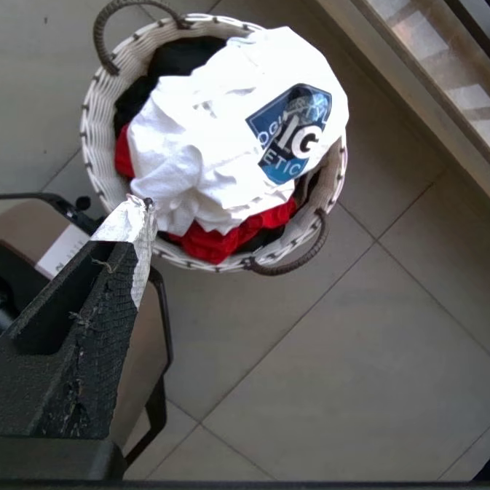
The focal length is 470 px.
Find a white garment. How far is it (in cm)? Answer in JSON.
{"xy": [236, 126], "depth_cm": 57.2}
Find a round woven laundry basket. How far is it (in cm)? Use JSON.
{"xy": [124, 62], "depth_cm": 68.5}
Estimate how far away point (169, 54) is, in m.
0.705
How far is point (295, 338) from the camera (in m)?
1.208
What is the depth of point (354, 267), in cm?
117.7
